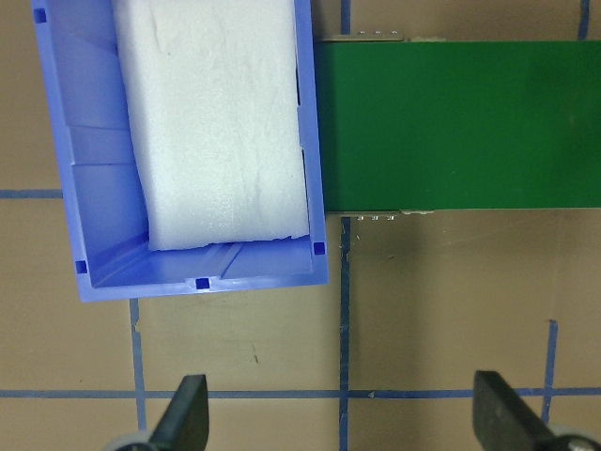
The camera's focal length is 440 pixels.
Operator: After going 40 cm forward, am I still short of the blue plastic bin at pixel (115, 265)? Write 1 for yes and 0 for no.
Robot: 0
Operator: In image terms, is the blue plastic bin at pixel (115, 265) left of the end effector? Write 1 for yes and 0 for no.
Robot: 1
